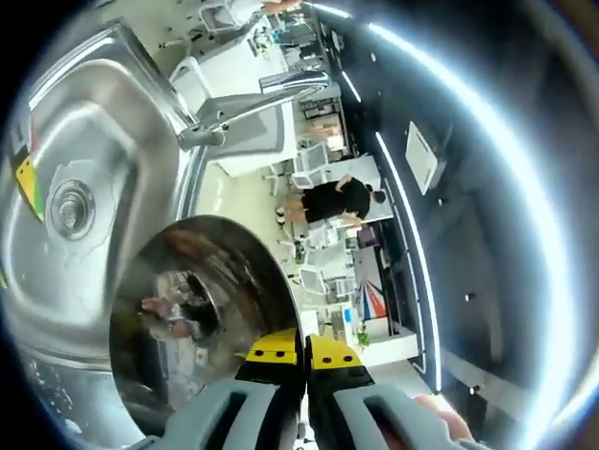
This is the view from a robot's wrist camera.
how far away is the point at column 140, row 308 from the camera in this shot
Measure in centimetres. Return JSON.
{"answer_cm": 15.2}
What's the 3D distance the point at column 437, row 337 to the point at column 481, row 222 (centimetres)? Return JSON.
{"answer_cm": 249.7}
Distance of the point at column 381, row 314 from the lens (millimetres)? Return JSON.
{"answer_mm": 4245}
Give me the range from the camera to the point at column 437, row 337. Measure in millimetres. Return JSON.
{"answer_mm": 2766}
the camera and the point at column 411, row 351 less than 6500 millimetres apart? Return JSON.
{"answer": true}
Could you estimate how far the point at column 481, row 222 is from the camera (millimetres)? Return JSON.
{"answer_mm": 1638}
